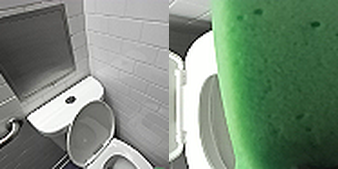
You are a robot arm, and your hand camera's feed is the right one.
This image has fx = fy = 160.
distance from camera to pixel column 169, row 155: 44 centimetres
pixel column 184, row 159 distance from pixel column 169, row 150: 40 centimetres
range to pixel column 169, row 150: 45 centimetres
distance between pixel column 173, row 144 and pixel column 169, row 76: 20 centimetres
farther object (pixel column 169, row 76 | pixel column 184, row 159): pixel column 184, row 159
